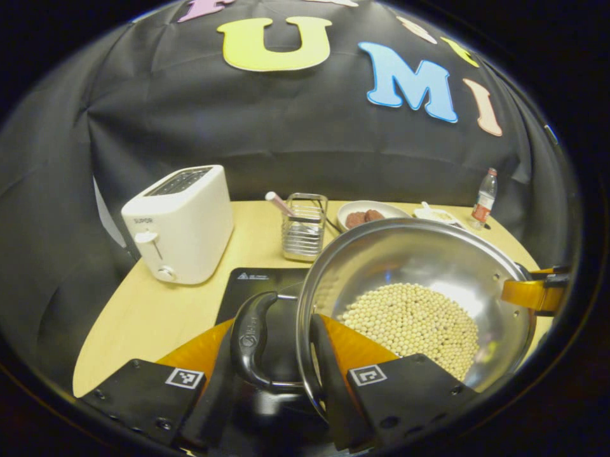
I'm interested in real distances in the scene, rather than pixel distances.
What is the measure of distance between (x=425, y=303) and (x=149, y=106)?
1.395 ft

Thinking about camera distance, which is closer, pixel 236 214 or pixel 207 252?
pixel 207 252

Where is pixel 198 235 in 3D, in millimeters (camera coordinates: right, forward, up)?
(-79, 137, -6)

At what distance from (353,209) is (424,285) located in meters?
0.16

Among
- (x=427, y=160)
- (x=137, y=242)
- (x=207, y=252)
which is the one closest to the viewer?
(x=137, y=242)

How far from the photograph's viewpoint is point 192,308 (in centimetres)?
13.6

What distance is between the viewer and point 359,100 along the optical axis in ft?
0.77

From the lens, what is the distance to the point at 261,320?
0.09 metres

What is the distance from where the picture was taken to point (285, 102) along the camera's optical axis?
8.96 inches

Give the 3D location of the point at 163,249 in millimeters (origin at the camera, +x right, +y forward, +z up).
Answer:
(-102, 121, -18)

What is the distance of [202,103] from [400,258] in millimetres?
315

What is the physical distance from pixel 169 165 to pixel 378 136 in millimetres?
327

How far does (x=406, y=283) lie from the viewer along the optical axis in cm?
15.0

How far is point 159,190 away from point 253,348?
6.13 inches

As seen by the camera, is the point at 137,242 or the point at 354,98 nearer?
the point at 137,242

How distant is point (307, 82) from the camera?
214 mm

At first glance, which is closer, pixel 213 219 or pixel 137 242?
pixel 137 242

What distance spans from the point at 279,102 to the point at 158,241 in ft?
0.81

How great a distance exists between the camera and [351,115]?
0.25m

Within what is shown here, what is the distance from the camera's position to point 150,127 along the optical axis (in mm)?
204

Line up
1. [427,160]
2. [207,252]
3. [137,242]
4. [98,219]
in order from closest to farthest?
[137,242] → [207,252] → [98,219] → [427,160]

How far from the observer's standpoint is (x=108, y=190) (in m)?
0.24

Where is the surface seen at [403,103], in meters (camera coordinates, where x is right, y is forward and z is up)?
(0.168, 0.238, 0.223)
